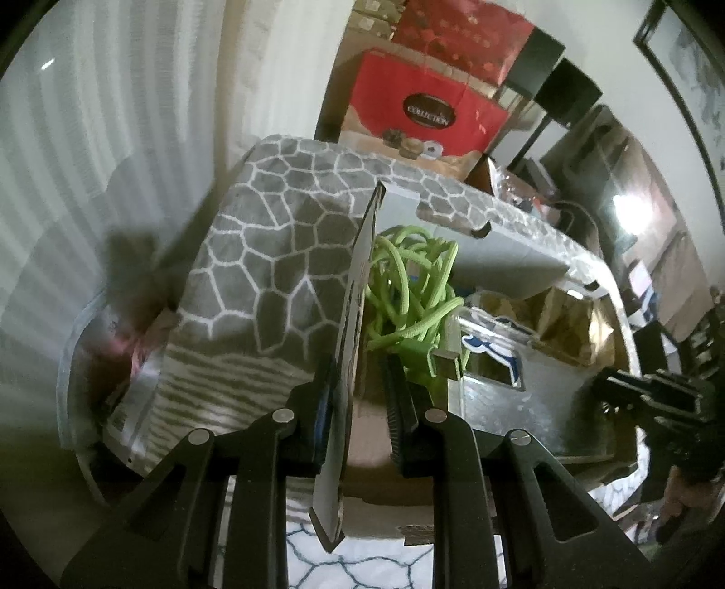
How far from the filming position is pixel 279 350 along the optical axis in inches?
6.16

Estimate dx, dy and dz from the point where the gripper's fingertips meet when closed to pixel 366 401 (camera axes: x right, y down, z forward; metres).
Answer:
(0.004, 0.027, 0.019)

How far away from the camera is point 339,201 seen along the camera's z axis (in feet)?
0.746

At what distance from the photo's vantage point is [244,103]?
0.706 feet

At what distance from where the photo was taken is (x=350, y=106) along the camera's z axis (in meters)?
0.489

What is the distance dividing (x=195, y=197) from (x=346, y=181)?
8.42 inches

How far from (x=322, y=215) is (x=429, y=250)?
100 millimetres

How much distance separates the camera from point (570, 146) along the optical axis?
2.586 feet

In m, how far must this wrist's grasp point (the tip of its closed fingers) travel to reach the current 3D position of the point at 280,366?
0.051

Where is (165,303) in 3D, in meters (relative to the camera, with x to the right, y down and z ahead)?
(-0.338, 0.019, 0.400)

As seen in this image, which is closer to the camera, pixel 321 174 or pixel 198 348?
pixel 198 348

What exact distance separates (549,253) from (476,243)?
6.8 centimetres

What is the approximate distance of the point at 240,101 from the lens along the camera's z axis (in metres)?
0.212

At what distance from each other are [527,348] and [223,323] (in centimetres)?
18.9

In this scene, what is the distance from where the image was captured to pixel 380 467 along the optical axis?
131mm

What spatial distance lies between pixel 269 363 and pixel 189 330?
2.14 inches

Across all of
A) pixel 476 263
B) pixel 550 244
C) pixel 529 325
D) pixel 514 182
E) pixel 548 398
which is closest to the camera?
pixel 548 398

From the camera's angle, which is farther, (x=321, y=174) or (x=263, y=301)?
(x=321, y=174)

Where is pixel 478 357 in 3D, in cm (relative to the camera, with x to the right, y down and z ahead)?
(6.3, 3.5, 13.7)

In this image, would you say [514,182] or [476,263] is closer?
[476,263]

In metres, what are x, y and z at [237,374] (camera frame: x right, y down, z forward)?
(-0.069, 0.047, 0.142)

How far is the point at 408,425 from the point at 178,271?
43.5cm

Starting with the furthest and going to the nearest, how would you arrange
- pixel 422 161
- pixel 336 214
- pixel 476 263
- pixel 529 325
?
1. pixel 422 161
2. pixel 336 214
3. pixel 476 263
4. pixel 529 325

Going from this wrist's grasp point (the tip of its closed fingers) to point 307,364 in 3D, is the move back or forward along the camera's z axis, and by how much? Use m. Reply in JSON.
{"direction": "forward", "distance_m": 0.027}

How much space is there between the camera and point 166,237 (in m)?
0.321

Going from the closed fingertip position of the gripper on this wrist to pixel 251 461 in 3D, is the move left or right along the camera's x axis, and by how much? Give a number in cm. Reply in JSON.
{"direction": "left", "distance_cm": 2.7}

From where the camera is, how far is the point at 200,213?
13.10 inches
